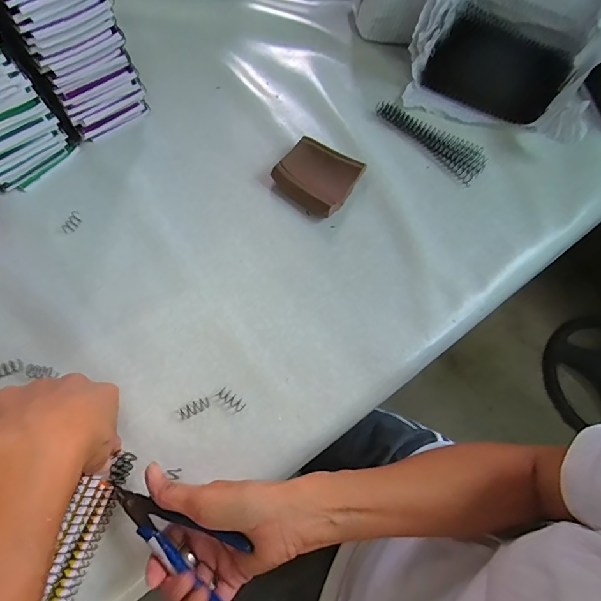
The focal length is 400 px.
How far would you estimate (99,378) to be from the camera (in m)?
0.387

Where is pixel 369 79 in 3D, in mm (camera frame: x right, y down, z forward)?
(97, -311, 559)

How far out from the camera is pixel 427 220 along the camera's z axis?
47.7 centimetres

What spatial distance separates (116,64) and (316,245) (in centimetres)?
30.5

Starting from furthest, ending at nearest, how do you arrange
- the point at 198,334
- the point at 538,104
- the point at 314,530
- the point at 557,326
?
the point at 557,326
the point at 538,104
the point at 198,334
the point at 314,530

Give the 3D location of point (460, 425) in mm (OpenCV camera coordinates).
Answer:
(527, 412, 1304)

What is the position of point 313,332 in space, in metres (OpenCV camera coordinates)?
(0.014, 0.033, 0.413)

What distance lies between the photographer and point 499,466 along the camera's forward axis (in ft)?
1.092

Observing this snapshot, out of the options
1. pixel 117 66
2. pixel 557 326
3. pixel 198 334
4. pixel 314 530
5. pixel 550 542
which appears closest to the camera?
pixel 550 542

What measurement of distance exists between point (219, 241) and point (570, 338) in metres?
1.352

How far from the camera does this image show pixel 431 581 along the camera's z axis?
34.4cm

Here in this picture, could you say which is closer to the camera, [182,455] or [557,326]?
[182,455]

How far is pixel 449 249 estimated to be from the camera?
459mm

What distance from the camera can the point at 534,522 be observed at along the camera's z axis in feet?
1.093

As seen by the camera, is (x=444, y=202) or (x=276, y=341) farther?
(x=444, y=202)

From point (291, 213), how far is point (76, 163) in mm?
269

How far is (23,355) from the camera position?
1.283 ft

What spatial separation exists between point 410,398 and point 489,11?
107.4 cm

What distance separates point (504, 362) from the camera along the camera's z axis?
4.210 ft

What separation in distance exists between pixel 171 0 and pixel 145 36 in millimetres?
130

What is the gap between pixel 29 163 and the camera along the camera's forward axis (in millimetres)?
453

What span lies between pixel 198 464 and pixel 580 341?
1.422 metres

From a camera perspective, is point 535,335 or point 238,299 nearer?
point 238,299
